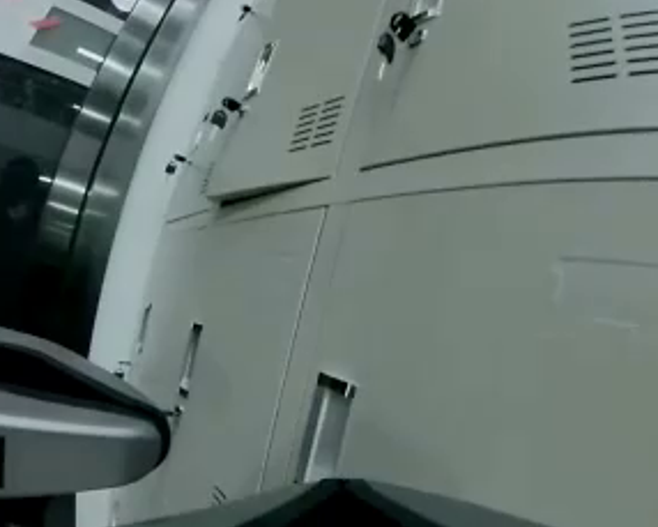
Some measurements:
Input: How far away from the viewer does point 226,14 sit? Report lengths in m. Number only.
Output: 0.849
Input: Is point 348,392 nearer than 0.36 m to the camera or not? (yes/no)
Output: yes
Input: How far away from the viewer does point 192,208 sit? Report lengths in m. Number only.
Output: 0.632
